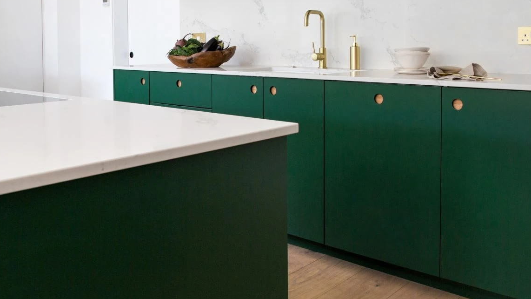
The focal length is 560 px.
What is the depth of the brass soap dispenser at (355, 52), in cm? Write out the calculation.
Edges: (355, 35), (355, 70)
Actual size ≈ 19.4 cm
Size in the image = 70 − 35 = 35 px
Distance = focal length × actual size / size in the image = 560 × 19.4 / 35 = 310.4 cm
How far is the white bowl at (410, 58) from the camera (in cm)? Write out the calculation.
Edges: (394, 55), (430, 54)
Actual size ≈ 16.8 cm
Size in the image = √((430 − 394)² + (55 − 54)²) = 36 px
Distance = focal length × actual size / size in the image = 560 × 16.8 / 36 = 261.3 cm
